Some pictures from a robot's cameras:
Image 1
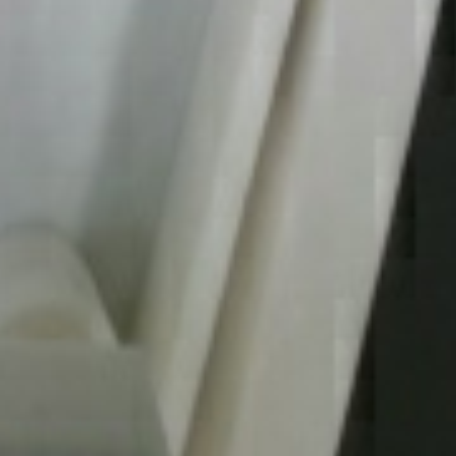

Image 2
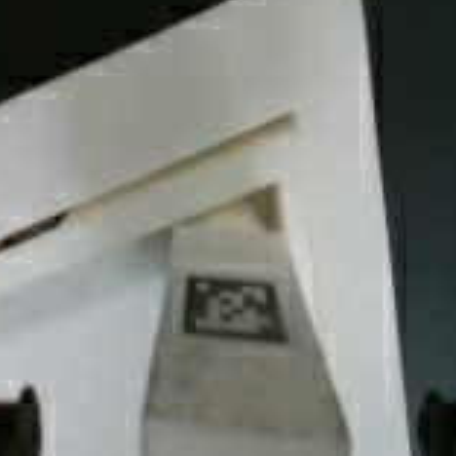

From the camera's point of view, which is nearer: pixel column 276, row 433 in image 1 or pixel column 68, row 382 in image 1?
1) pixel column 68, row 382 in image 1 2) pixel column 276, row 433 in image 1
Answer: 1
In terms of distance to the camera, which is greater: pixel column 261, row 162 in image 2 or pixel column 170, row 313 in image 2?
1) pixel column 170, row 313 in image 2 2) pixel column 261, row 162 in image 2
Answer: 2
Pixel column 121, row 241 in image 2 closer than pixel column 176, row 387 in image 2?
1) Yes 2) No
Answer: 2
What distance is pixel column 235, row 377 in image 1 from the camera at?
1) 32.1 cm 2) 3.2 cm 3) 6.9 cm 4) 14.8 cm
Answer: 4
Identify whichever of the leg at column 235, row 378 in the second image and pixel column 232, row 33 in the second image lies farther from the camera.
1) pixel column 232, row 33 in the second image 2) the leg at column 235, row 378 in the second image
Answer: 1
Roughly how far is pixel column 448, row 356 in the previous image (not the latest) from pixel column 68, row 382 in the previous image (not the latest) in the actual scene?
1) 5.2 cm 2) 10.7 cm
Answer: 2
